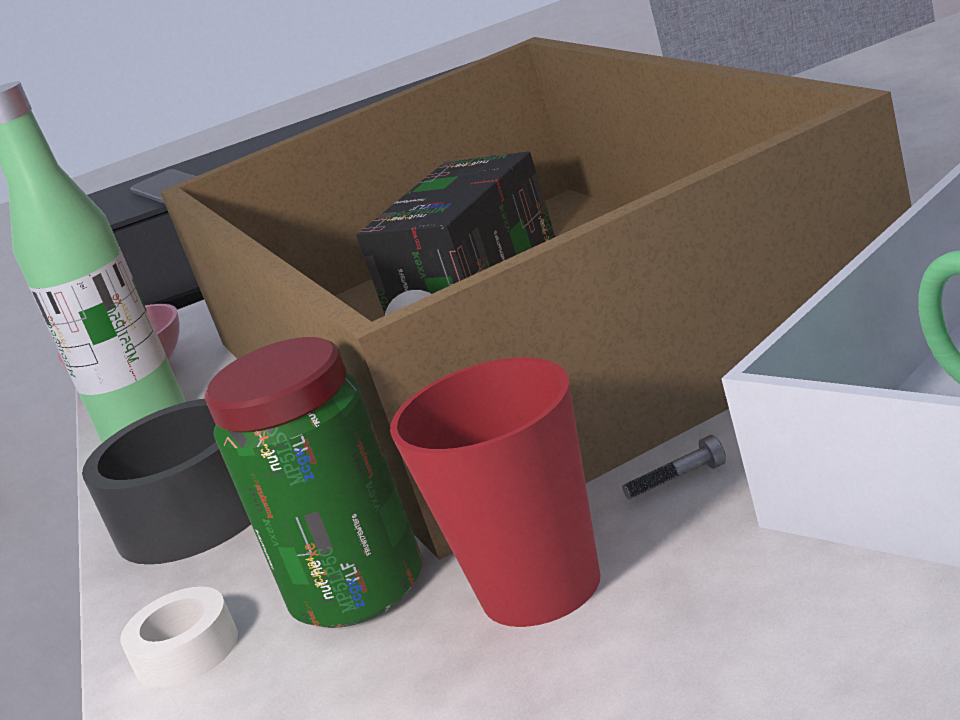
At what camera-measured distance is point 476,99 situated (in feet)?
3.441

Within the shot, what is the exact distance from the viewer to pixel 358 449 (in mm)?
627

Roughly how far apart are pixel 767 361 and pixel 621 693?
155 millimetres

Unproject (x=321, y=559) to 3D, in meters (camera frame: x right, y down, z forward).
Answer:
(-0.070, 0.088, 0.631)

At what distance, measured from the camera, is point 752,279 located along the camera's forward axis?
714mm

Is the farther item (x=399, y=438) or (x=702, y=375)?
(x=702, y=375)

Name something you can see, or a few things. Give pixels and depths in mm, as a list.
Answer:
- box (456, 225): 909 mm

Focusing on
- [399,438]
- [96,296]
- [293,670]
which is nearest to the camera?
[399,438]

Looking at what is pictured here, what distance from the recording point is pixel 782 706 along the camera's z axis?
52.2cm

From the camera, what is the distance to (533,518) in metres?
0.583

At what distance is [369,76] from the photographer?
5.213 metres

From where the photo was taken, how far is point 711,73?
2.762ft

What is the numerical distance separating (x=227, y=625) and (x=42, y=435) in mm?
2471

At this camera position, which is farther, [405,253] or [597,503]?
[405,253]

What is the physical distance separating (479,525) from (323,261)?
483 millimetres

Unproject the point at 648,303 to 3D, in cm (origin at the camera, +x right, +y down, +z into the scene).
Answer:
(8.1, -2.7, 69.2)

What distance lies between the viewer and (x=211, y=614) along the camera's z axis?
0.661 metres

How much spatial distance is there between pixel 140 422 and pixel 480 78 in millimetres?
385
